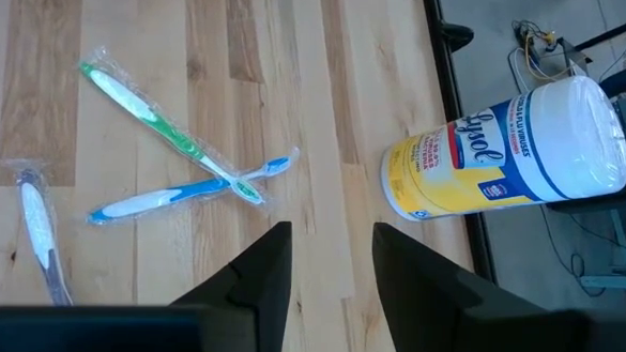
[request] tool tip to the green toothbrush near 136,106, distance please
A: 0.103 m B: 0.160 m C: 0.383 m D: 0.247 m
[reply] D
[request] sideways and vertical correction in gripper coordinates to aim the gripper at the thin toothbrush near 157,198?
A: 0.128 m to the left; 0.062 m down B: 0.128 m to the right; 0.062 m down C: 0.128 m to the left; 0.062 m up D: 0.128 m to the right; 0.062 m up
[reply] A
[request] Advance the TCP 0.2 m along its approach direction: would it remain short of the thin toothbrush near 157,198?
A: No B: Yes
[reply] A
